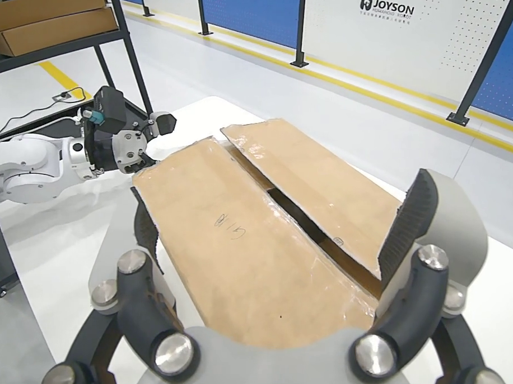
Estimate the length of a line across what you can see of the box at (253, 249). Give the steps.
Real size: about 23.3 cm
Endpoints: (184, 284), (379, 187)
Size in the image = sqrt((379 - 184)^2 + (284 - 187)^2) = 218 px
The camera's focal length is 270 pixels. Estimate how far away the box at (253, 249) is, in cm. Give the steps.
Distance from the camera = focal length * real size / size in the image = 270 * 23.3 / 218 = 28.9 cm
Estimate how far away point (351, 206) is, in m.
0.295
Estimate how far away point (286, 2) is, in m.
2.391
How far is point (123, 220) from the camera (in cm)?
9.8
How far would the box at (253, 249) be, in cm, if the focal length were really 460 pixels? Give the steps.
Distance from the camera = focal length * real size / size in the image = 460 * 23.3 / 218 = 49.2 cm
